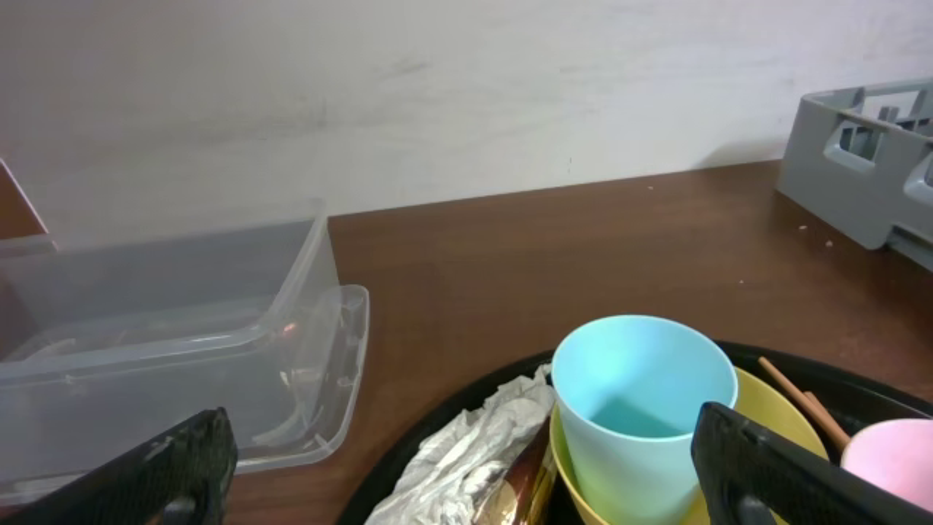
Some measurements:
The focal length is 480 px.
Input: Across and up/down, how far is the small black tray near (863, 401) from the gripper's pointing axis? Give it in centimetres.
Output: Right 22.6 centimetres, then down 11.7 centimetres
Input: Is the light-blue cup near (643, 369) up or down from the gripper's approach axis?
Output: Down
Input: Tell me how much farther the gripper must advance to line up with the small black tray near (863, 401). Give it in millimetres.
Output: 137 millimetres
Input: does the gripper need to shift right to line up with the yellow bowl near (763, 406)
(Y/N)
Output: Y
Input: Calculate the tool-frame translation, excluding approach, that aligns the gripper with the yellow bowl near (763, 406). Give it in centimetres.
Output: Right 14.7 centimetres, then down 9.5 centimetres
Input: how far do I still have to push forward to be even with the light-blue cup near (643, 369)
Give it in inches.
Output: 4.9 inches
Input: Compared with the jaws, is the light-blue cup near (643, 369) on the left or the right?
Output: Right
